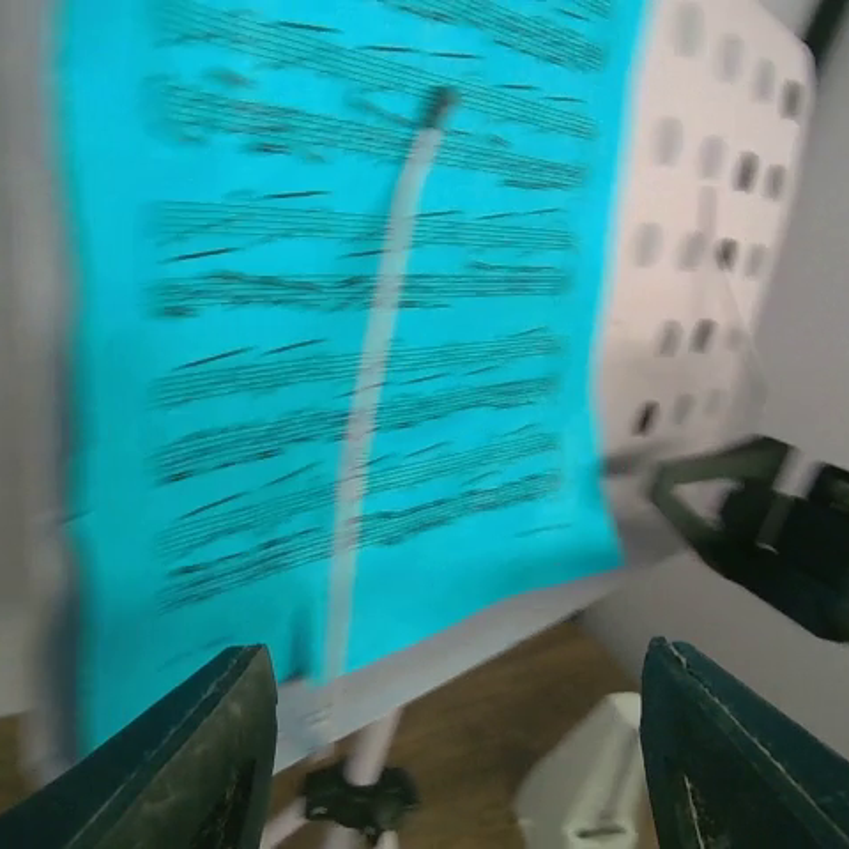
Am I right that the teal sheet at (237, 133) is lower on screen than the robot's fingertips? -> no
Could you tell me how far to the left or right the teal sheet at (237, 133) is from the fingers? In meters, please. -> left by 0.049
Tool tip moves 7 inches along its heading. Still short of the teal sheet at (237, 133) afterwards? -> no
